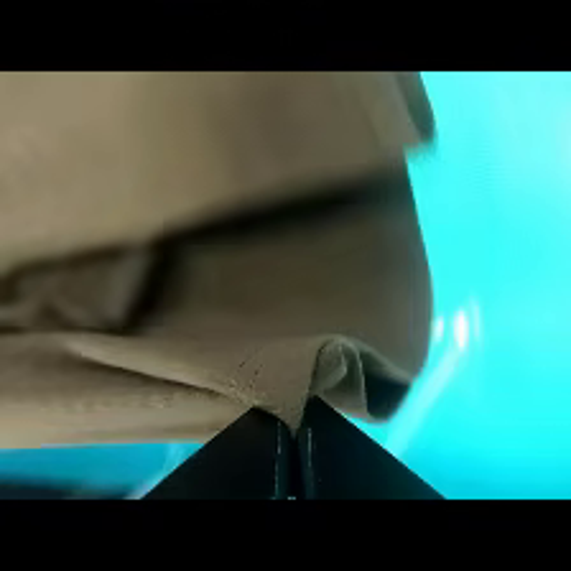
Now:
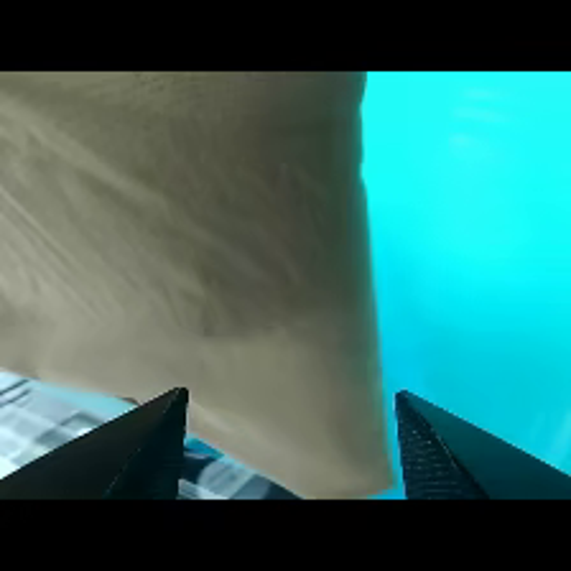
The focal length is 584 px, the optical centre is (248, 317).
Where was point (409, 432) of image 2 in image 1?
on the gripper
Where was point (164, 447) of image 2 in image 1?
on the gripper
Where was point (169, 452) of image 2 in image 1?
on the gripper
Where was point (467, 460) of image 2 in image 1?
on the gripper
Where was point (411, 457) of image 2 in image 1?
on the gripper
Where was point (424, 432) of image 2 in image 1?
on the gripper
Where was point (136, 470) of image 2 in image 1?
on the gripper
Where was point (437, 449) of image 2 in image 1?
on the gripper
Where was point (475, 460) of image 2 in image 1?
on the gripper
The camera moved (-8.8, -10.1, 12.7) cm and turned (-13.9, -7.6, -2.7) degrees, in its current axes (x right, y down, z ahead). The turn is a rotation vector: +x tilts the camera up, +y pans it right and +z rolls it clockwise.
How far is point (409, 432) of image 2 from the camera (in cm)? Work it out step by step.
In image 1: it moves with the camera, so can't triangulate
Depth by eye ≈ 15.6 cm
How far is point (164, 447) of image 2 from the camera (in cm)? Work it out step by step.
In image 1: it moves with the camera, so can't triangulate
Depth by eye ≈ 14.5 cm
